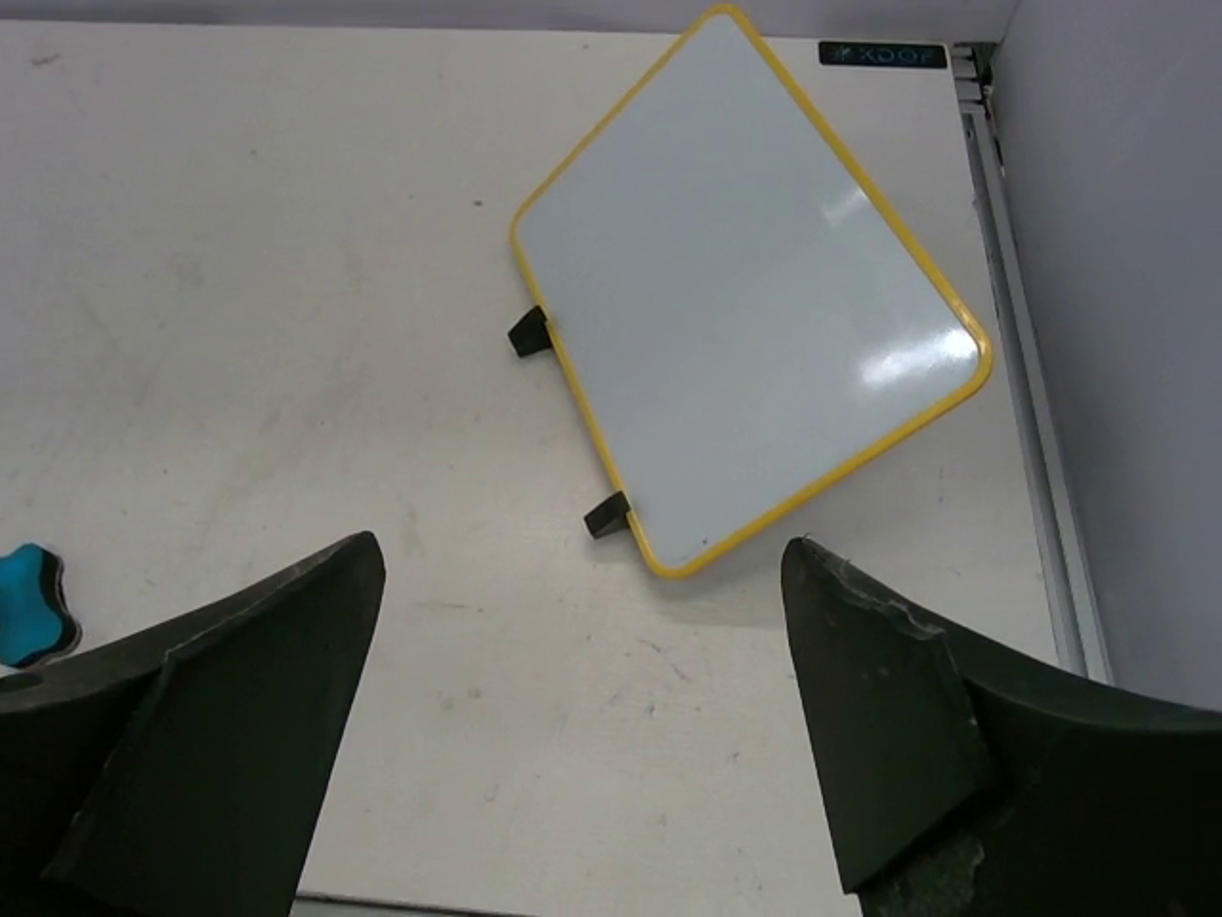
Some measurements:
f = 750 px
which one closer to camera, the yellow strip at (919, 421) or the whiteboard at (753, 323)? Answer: The yellow strip, by the look of it.
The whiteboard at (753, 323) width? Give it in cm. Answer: Probably around 21 cm.
